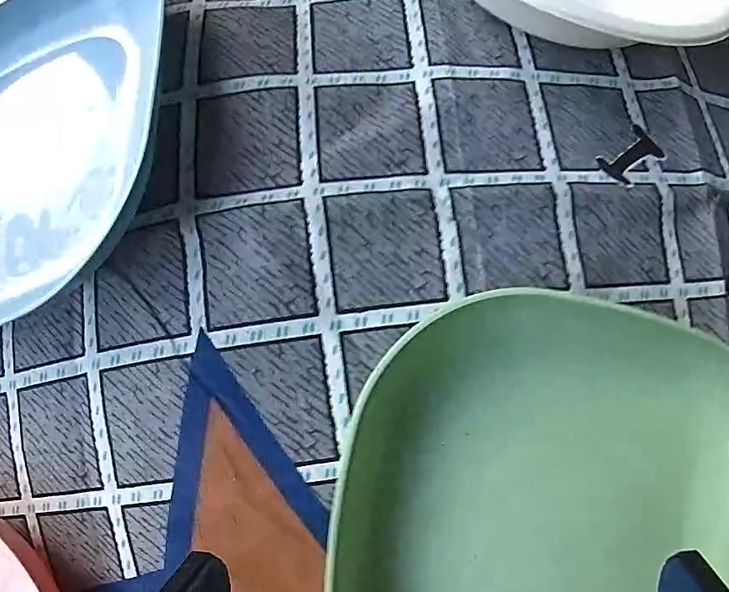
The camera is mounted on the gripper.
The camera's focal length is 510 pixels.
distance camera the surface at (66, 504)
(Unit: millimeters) 131 millimeters
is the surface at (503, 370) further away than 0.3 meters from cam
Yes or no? no
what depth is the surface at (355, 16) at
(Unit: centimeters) 16.0 centimeters
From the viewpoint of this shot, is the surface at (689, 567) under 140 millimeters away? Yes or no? yes
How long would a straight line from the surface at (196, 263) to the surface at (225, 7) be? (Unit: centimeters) 9.6 centimeters
